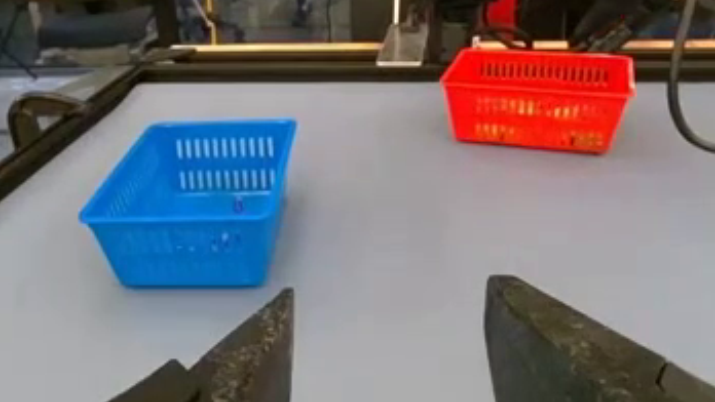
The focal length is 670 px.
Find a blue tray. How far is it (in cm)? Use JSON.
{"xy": [173, 199], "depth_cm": 50.5}
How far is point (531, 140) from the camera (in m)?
0.55
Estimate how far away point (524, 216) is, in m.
0.46
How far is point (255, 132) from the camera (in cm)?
49.8
